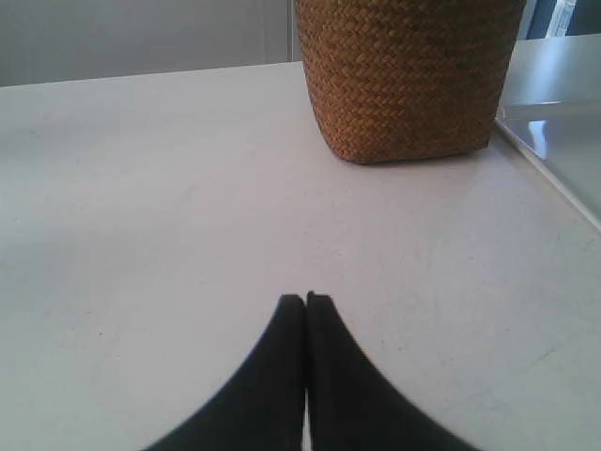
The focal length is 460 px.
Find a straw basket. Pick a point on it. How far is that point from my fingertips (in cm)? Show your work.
Where the fingertips would meet: at (305, 327), depth ≈ 12.0 cm
Straw basket: at (404, 76), depth ≈ 39.6 cm
Forward = object depth − fingertip depth = 39.6 − 12.0 = 27.6 cm
Right of the fingertips ≈ 8.8 cm
Down from the fingertips ≈ -14.1 cm
Straight-line distance = √(forward² + right² + down²) = √(27.6² + 8.8² + (-14.1)²) = 32.2 cm
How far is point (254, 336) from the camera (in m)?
0.29
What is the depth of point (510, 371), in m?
0.27
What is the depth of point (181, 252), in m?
0.36
